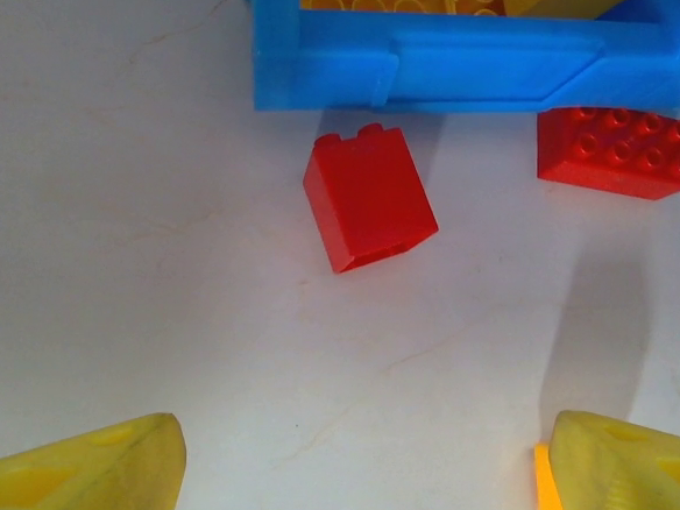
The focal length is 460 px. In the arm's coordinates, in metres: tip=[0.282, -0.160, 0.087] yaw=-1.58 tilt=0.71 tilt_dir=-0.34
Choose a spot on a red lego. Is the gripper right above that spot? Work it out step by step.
Red lego: pixel (618, 150)
Where the gripper would land: (313, 408)
Gap right in the picture ≈ 0.121 m
Gap up in the picture ≈ 0.099 m
Picture right, in the arm's axes = (cos(yaw), sin(yaw)) = (cos(-1.58), sin(-1.58)) = (-0.009, -1.000)
Picture up, in the arm's axes = (-sin(yaw), cos(yaw)) = (1.000, -0.009)
Move = gap right × picture right + gap up × picture up = 0.121 × (-0.009, -1.000) + 0.099 × (1.000, -0.009) = (0.098, -0.122) m
New position = tip + move = (0.282, -0.160) + (0.098, -0.122) = (0.380, -0.282) m
Distance to move = √(0.098² + (-0.122)²) = 0.156 m
Lined up (within 0.02 m)? 0.156 ≥ 0.02, so no
